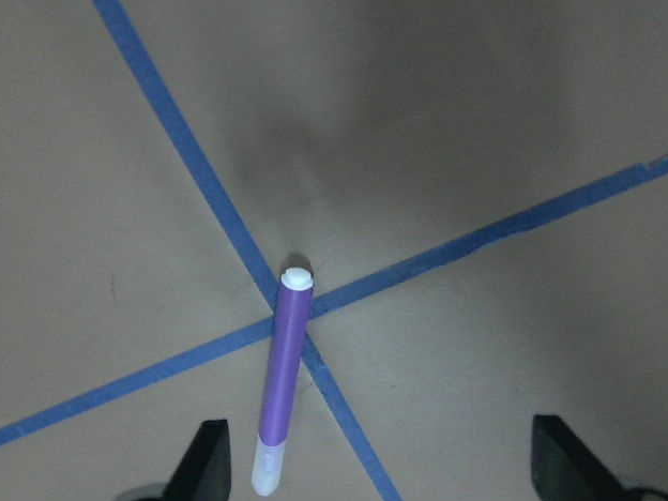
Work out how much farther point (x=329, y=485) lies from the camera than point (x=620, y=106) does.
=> Approximately 3.1 inches.
